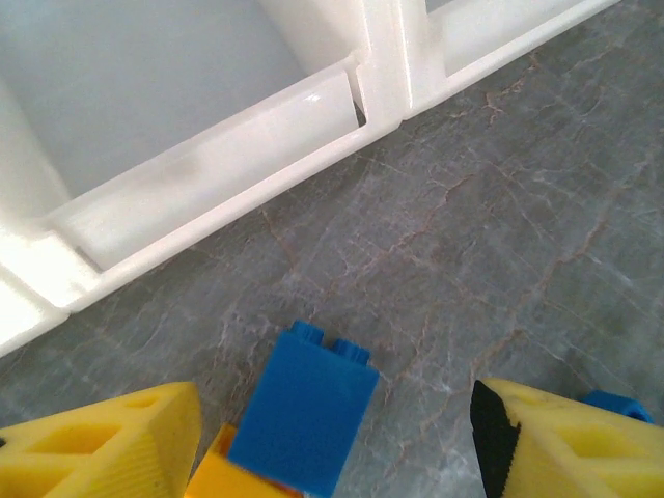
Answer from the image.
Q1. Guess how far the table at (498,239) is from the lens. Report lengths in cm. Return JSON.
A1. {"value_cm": 16.4}

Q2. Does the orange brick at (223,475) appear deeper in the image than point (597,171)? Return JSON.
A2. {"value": false}

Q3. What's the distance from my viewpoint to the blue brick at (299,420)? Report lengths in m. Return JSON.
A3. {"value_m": 0.115}

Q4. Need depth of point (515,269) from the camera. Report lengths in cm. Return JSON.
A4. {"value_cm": 16.3}

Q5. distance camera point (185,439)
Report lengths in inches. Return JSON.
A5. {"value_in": 3.4}

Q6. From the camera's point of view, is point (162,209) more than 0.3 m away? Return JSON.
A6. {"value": false}

